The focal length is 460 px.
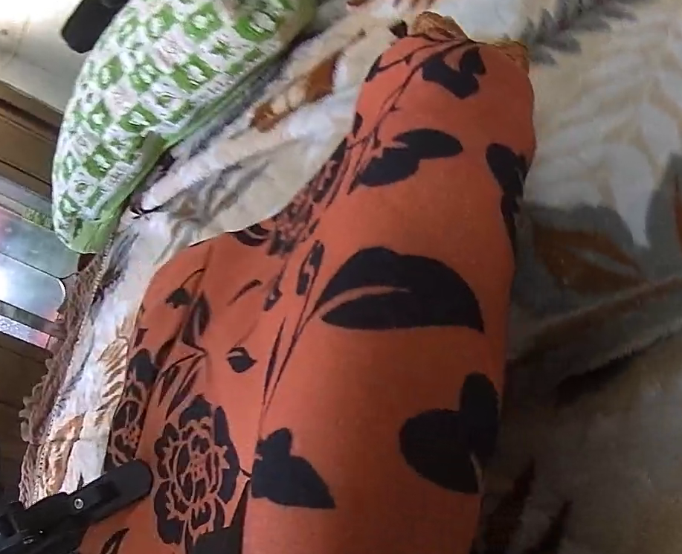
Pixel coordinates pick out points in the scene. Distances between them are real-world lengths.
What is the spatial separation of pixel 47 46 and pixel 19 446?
1.027 meters

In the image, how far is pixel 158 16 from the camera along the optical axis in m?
0.425

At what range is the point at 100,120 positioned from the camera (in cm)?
49.8

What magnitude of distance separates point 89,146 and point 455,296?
1.930 ft

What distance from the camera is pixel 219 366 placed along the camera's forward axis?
0.605 ft

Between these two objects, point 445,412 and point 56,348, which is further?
point 56,348

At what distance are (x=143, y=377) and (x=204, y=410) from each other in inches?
2.66

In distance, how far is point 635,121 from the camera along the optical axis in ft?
0.554

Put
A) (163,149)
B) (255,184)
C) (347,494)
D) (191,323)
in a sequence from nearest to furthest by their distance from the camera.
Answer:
(347,494)
(191,323)
(255,184)
(163,149)

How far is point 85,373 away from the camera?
50.7cm

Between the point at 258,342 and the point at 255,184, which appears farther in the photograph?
the point at 255,184

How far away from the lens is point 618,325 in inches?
5.22

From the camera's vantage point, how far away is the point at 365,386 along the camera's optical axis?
75mm

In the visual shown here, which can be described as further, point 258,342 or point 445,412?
point 258,342

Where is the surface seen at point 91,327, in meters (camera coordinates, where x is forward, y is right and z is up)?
(0.579, -0.353, -0.058)

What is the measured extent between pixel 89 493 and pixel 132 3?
1.849 feet

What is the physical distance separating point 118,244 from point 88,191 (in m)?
0.112

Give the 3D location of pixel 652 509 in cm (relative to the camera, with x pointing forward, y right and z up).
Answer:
(9.8, 9.3, -6.2)

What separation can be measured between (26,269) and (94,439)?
0.825 meters

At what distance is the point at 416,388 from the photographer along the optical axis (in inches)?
2.96

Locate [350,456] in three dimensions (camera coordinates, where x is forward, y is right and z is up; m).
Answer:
(0.069, 0.002, -0.028)

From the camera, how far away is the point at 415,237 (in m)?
0.091

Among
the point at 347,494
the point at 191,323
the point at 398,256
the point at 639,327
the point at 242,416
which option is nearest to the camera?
the point at 347,494
